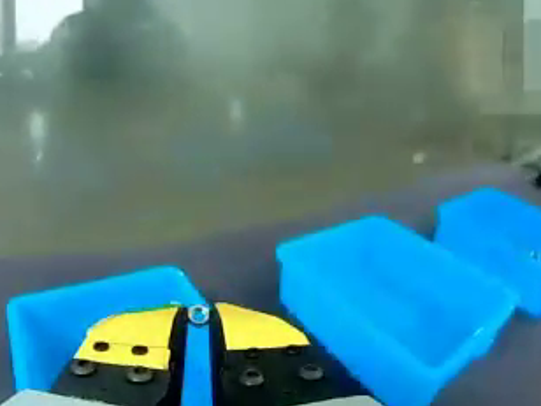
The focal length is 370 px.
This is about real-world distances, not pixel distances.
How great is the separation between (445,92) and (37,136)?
582 millimetres

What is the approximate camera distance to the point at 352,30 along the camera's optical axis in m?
0.416

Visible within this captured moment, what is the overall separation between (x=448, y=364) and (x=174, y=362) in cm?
17.1

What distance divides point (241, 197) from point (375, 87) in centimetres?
23.0

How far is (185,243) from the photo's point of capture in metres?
0.384

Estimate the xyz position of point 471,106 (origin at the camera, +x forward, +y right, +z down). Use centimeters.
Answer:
(60.8, 38.2, -16.1)

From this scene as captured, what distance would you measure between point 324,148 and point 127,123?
0.795 feet

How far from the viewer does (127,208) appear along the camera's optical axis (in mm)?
364

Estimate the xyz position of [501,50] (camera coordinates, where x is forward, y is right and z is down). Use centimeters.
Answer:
(61.2, 48.9, -28.1)

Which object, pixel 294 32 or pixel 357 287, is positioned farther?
pixel 294 32

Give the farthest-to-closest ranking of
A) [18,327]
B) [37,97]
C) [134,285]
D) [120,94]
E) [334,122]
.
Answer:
[334,122]
[120,94]
[37,97]
[134,285]
[18,327]

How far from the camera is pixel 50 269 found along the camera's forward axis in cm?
30.3

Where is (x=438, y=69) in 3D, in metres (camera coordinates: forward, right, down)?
(0.523, 0.274, -0.197)

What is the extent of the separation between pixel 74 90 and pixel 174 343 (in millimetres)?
290

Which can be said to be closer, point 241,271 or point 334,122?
point 241,271

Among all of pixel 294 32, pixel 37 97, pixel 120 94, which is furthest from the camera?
pixel 294 32

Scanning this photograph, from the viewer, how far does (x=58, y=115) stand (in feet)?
0.961

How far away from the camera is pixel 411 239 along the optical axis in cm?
30.8

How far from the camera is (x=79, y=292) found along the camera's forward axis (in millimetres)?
211

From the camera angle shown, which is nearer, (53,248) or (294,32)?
(53,248)

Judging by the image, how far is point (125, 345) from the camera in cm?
8.0

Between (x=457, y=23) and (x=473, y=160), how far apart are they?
10.80 inches

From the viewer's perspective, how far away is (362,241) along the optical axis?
0.319 meters
